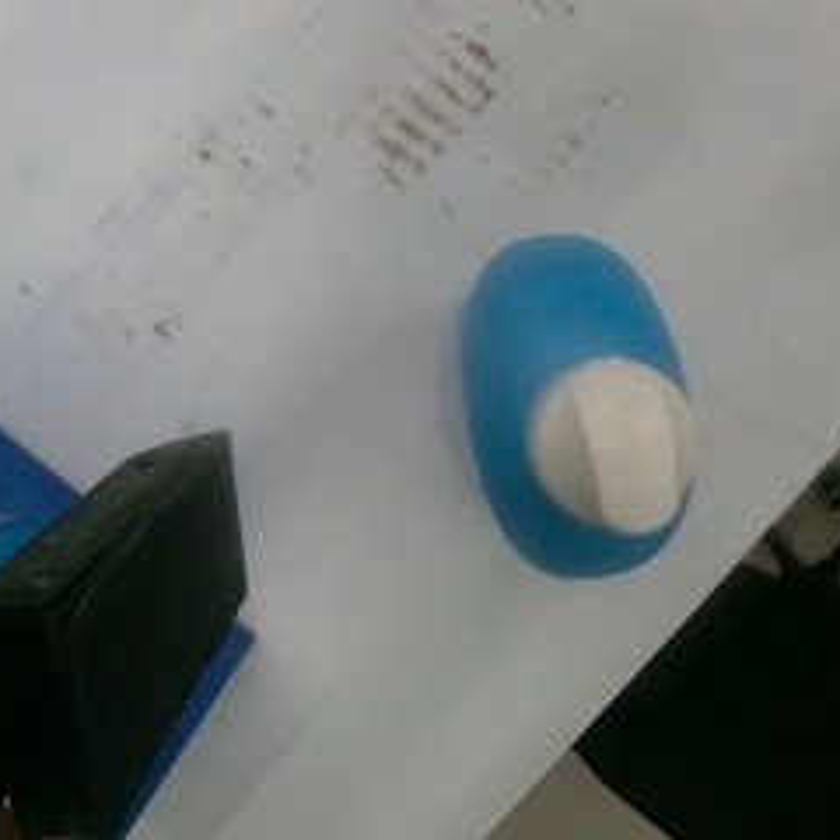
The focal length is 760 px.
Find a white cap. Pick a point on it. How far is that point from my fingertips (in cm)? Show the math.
Where the fingertips would meet: at (541, 471), depth ≈ 11.4 cm
White cap: at (614, 432), depth ≈ 14.1 cm
Forward = object depth − fingertip depth = 14.1 − 11.4 = 2.7 cm
Right of the fingertips ≈ 1.6 cm
Down from the fingertips ≈ -0.5 cm
Straight-line distance = √(forward² + right² + down²) = √(2.7² + 1.6² + (-0.5)²) = 3.2 cm
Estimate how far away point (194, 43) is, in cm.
31.8
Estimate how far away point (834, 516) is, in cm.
95.6
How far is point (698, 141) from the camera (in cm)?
33.8
